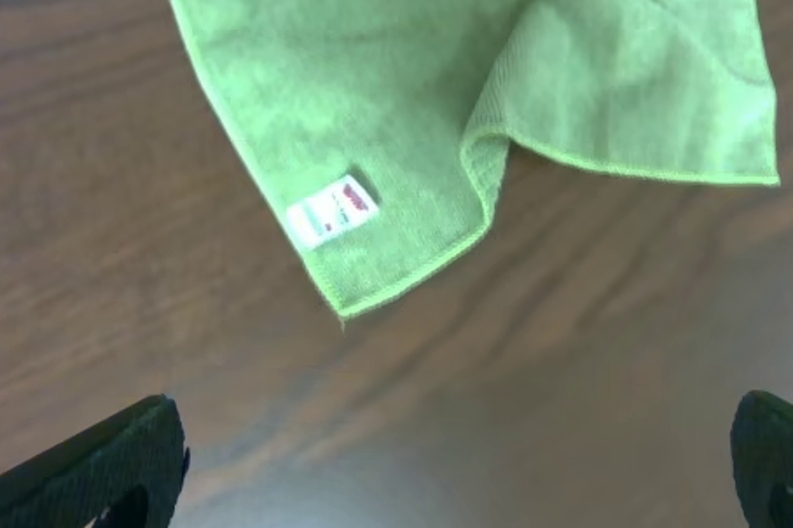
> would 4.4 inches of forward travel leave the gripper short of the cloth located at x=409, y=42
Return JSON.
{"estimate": true}
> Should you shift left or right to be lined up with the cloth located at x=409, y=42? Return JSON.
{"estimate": "left"}
